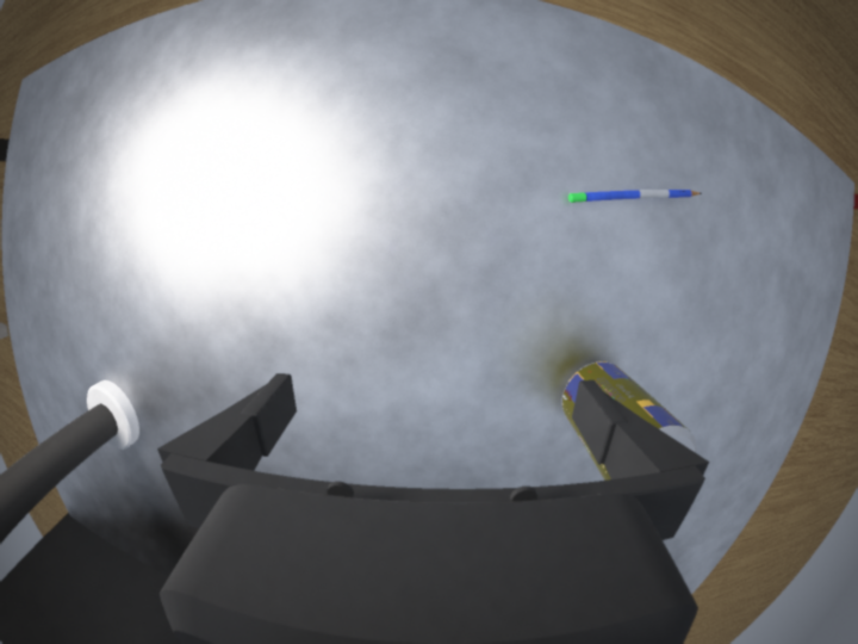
In the gripper's frame of reference, is the pen at x=630, y=194 up or down from the jaws' axis, and how much? In millimeters, please. Reply in plain English. Answer: Seen from the wrist camera, the pen at x=630, y=194 sits off the gripper axis vertically, at 84 mm up.
Work out how far left or right the pen at x=630, y=194 is from the claw. In millimeters, please. Reply in plain English. Answer: The TCP must translate sideways to align with the pen at x=630, y=194, by 158 mm to the right.
How far away from the fingertips is the spot at x=397, y=382? In millimeters, please. Reply in plain English. Answer: The gap from the gripper tips to the spot at x=397, y=382 is around 188 mm.
Give the along-axis distance from the fingertip plane to the pen at x=630, y=194. In millimeters, please. Reply in plain English. Answer: The pen at x=630, y=194 lies ahead of the gripper tips, along the gripper axis, by 167 mm.
How far must the end effector travel sideways and vertically to aim directly at the spot at x=527, y=180? In millimeters, please. Reply in plain English. Answer: In the plane at right angles to the fingers, the tool must move to align with the spot at x=527, y=180 by 70 mm to the right and 88 mm up.
Find how much the spot at x=192, y=177 is above or below the end effector axis, per the wrist camera. In millimeters, please. Reply in plain English. Answer: In the eye-in-hand camera, the up/down gap between the gripper's aim and the spot at x=192, y=177 is 108 mm up.
